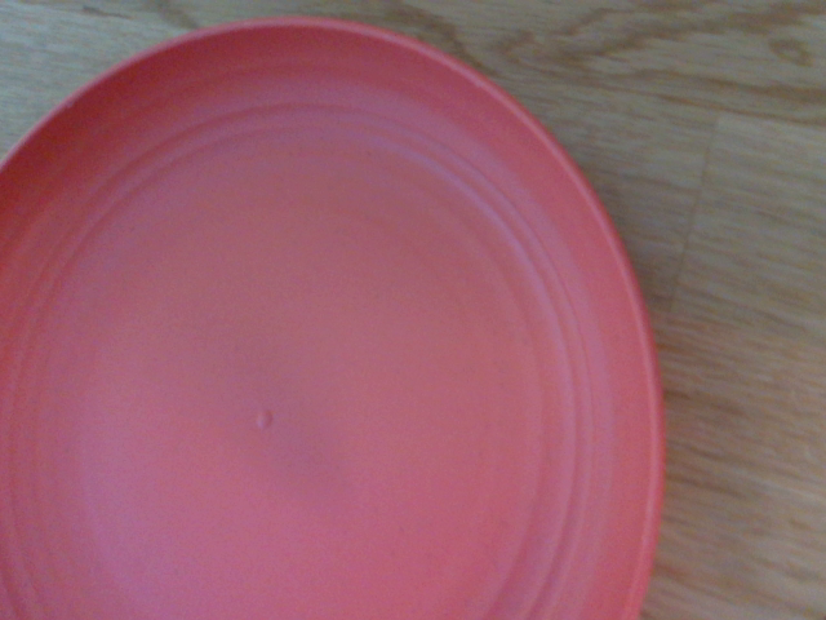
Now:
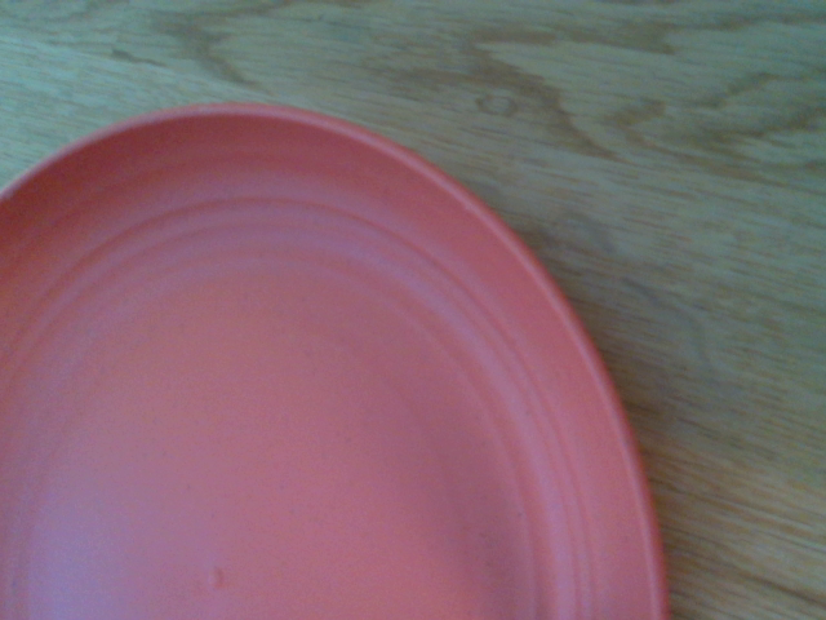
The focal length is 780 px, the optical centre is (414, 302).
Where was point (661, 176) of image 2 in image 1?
[533, 87]
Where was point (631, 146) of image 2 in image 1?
[510, 66]
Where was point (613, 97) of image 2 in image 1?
[496, 30]
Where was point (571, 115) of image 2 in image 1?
[464, 45]
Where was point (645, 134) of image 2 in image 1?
[520, 57]
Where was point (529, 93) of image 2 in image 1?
[433, 29]
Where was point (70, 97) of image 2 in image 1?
[44, 47]
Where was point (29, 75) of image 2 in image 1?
[6, 30]
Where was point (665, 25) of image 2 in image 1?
out of view
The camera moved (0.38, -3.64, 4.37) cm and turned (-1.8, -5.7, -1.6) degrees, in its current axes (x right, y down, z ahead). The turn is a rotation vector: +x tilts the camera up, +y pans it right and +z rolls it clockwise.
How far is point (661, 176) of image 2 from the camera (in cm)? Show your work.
In image 1: (533, 87)
Lens distortion: small
With the camera's turn undone = (533, 87) rotated by (1.8, 5.7, 1.6) degrees = (622, 60)
Parallax in y = 60 - 176 = -116 px
Pixels from centre = 60 - 302 = -242 px
Depth = (focal length · move down - pixels from centre · move ahead) / parallax = (780 · (-3.64) - (-242) · 4.37) / (-116) = (-2839.2 - (-1057.54)) / (-116) = -1781.66 / (-116) = 15.4 cm
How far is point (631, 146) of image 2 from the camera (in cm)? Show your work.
In image 1: (510, 66)
Lens distortion: small
With the camera's turn undone = (510, 66) rotated by (1.8, 5.7, 1.6) degrees = (599, 38)
Parallax in y = 38 - 146 = -108 px
Pixels from centre = 38 - 302 = -264 px
Depth = (focal length · move down - pixels from centre · move ahead) / parallax = (780 · (-3.64) - (-264) · 4.37) / (-108) = (-2839.2 - (-1153.68)) / (-108) = -1685.52 / (-108) = 15.6 cm
